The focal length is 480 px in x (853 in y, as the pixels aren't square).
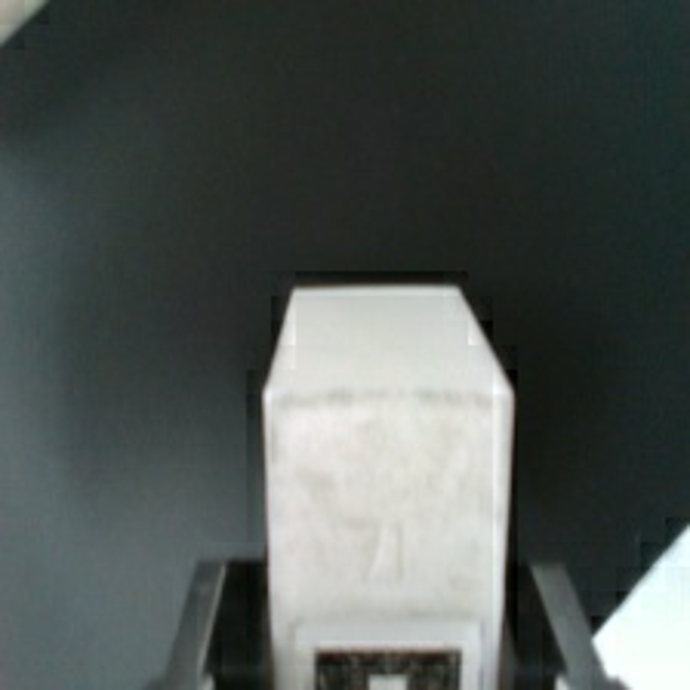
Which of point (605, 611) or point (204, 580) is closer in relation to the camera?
point (204, 580)

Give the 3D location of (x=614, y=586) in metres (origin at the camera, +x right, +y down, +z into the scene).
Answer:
(0.057, 0.030, 0.105)

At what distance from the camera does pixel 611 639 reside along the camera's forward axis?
0.351 ft

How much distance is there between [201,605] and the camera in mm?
76

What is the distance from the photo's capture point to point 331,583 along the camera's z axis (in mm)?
63

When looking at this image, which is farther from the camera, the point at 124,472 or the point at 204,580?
the point at 124,472

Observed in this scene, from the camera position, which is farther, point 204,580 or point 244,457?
point 244,457

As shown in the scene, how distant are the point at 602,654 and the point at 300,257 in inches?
3.23

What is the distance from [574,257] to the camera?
0.316 feet

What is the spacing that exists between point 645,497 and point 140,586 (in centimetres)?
10.8

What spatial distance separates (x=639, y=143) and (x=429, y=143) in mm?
40

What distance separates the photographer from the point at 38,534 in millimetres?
103

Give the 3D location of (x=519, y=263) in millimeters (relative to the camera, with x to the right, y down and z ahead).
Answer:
(33, -8, 96)

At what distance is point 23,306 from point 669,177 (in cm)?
12.8

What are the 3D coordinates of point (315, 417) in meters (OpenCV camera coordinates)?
(-0.004, 0.005, 0.060)

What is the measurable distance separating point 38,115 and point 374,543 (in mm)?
79

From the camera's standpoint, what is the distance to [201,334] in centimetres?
9.8

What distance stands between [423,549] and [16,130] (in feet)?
0.286

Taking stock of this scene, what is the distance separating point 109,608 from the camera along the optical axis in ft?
0.346

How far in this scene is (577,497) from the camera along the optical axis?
0.103 meters

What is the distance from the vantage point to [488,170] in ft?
0.308
